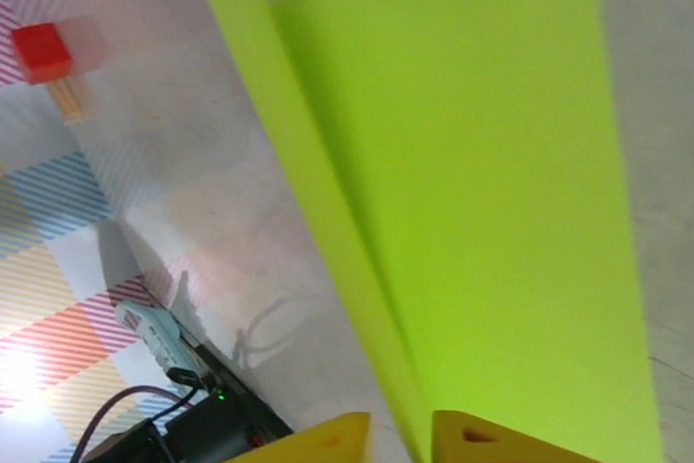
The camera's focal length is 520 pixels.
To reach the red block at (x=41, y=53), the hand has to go left.
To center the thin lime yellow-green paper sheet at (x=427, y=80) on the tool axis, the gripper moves 0.6 centimetres right and 5.5 centimetres up.
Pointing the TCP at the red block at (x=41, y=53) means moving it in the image up.
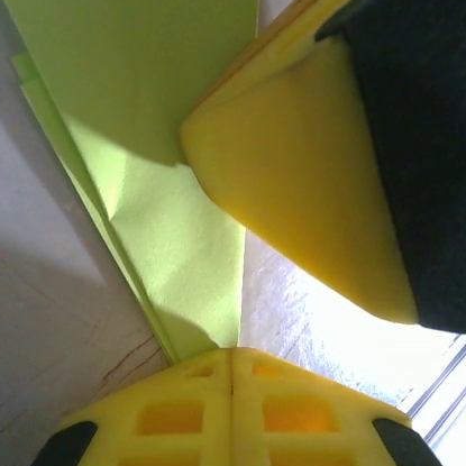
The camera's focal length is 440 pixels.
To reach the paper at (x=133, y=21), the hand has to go left.
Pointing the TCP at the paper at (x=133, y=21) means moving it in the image up.
